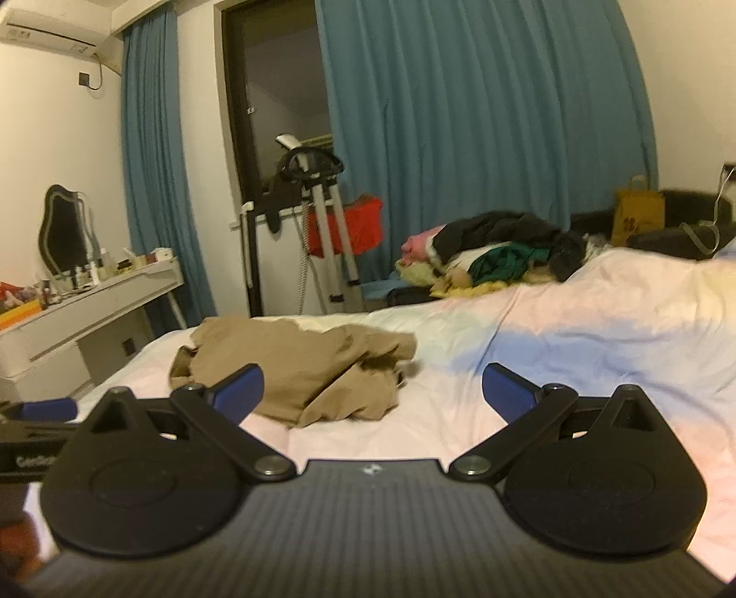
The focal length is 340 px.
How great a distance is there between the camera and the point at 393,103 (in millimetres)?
1504

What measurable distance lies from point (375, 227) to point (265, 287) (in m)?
0.871

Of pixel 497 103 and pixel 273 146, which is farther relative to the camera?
pixel 273 146

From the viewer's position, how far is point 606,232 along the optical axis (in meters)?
1.444

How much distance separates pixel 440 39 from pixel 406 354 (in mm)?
1662

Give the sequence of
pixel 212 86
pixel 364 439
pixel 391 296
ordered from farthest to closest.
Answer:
pixel 212 86, pixel 391 296, pixel 364 439

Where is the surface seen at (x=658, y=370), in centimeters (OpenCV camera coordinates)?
(35.1, 10.2, 30.1)

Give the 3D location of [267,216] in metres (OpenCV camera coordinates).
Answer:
(-0.579, -0.387, 1.771)

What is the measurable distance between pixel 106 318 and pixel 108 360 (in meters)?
0.473

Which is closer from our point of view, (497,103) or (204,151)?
(497,103)

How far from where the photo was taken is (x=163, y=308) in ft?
5.829

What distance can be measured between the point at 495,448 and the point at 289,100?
6.809ft

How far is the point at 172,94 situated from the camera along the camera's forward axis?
60.87 inches

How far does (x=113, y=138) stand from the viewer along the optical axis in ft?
4.971

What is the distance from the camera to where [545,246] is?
117.0 cm

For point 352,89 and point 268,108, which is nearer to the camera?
point 352,89

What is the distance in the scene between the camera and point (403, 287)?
141.3cm

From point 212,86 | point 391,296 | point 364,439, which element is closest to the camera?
point 364,439

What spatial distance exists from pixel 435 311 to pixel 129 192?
6.600ft

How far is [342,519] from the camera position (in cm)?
4.5

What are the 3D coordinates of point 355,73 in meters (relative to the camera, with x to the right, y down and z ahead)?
(-0.088, -1.058, 1.451)

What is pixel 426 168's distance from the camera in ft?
5.163

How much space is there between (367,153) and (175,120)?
1193mm
